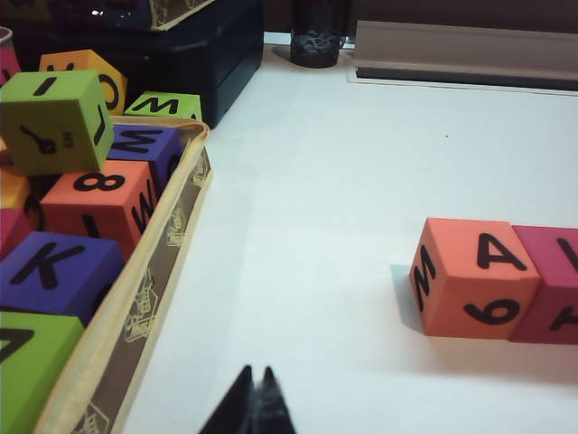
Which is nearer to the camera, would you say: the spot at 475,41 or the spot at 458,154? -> spot at 458,154
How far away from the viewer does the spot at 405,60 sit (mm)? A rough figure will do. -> 672
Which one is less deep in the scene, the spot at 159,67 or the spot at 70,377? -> spot at 70,377
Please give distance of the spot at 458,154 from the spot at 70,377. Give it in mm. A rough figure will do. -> 400
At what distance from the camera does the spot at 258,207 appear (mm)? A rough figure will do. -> 348
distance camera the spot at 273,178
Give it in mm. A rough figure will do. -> 385
